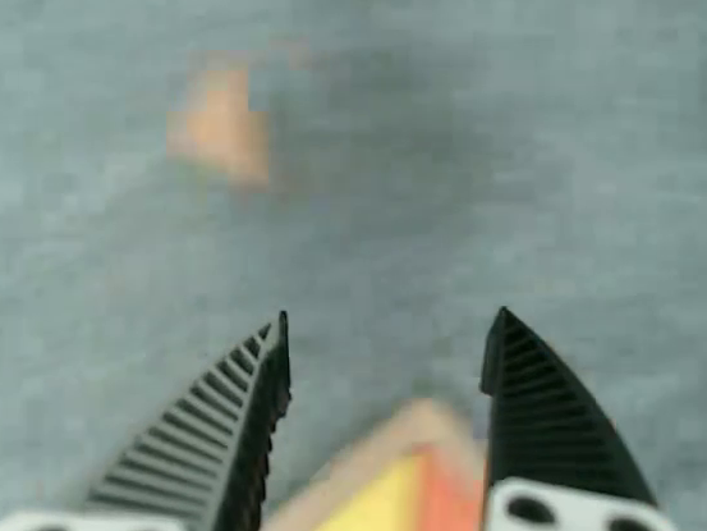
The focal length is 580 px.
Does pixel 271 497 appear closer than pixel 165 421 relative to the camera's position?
No

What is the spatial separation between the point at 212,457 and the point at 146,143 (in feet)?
0.376

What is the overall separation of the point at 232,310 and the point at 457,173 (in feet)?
0.255

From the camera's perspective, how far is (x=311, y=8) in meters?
0.167

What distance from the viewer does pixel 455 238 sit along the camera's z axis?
0.551ft

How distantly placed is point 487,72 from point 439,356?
83mm

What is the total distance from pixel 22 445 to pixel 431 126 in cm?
15.7

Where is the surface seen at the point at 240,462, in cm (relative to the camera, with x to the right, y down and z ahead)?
(-1.7, 3.0, 9.0)

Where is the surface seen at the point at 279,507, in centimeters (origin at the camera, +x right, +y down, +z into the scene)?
(-2.2, 7.2, 17.3)

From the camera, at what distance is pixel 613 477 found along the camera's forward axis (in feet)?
0.273

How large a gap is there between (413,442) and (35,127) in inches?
5.72

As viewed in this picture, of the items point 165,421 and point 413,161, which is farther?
point 413,161

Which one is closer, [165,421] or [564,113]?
[165,421]

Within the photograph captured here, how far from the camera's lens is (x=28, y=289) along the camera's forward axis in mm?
176

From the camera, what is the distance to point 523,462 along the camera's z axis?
0.087m

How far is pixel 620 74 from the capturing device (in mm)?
163

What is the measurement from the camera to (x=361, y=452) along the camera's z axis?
0.162 meters

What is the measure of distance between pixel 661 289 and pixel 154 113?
0.156 metres

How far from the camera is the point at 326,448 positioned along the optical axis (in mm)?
172

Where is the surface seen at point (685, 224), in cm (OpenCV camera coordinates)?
(9.3, -1.1, 16.3)

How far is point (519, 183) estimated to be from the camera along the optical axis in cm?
16.6
